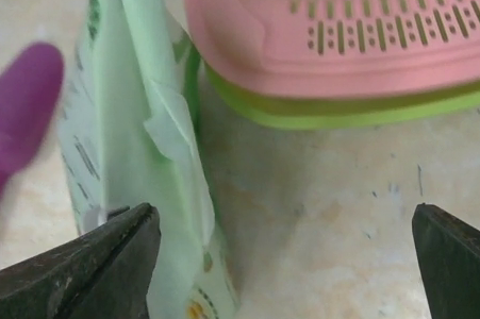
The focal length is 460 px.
<question>If the image centre were the origin and the x-axis pointed left, would the pale green printed bag at <129, 108>'s x value be positive or negative?
1: negative
2: positive</question>
<answer>2</answer>
<question>If the camera rolled a full turn around its lens axis, which side of the image would the magenta plastic scoop at <3, 127> be on, right or left?
1: right
2: left</question>
<answer>2</answer>
